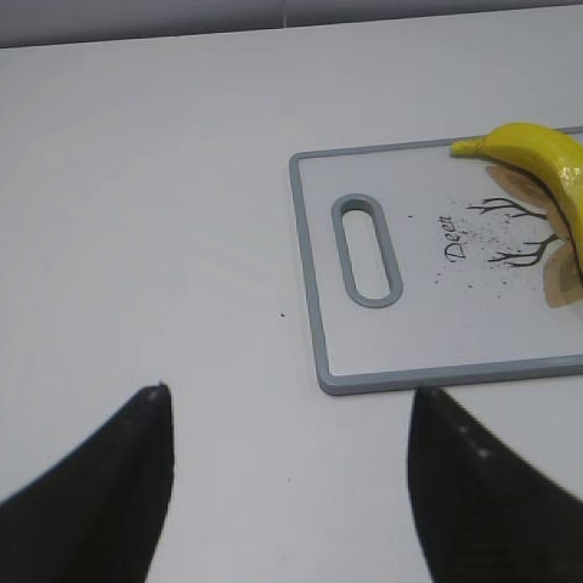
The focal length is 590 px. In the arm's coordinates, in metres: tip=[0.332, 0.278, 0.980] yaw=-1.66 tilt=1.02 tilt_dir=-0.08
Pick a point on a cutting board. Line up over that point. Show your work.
Cutting board: pixel (424, 351)
Where the gripper would land: below the image
Offset right in the image ≈ 0.089 m
Offset up in the image ≈ 0.150 m
Image right, in the arm's axes = (cos(yaw), sin(yaw)) = (cos(-1.66), sin(-1.66)) = (-0.089, -0.996)
Image up, in the arm's axes = (-sin(yaw), cos(yaw)) = (0.996, -0.089)
Move = offset right × image right + offset up × image up = 0.089 × (-0.089, -0.996) + 0.150 × (0.996, -0.089) = (0.141, -0.102) m
Target = tip + move = (0.332, 0.278) + (0.141, -0.102) = (0.473, 0.176) m
Length of the move = √(0.141² + (-0.102)²) = 0.174 m
Lined up before moving (within 0.02 m)? 0.174 ≥ 0.02, so no
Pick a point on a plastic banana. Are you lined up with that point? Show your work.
Plastic banana: pixel (575, 201)
Where the gripper would land: below the image
Offset right in the image ≈ 0.204 m
Offset up in the image ≈ 0.257 m
Image right, in the arm's axes = (cos(yaw), sin(yaw)) = (cos(-1.66), sin(-1.66)) = (-0.089, -0.996)
Image up, in the arm's axes = (-sin(yaw), cos(yaw)) = (0.996, -0.089)
Move = offset right × image right + offset up × image up = 0.204 × (-0.089, -0.996) + 0.257 × (0.996, -0.089) = (0.238, -0.226) m
Target = tip + move = (0.332, 0.278) + (0.238, -0.226) = (0.570, 0.052) m
Length of the move = √(0.238² + (-0.226)²) = 0.328 m
Lined up (within 0.02 m)? 0.328 ≥ 0.02, so no
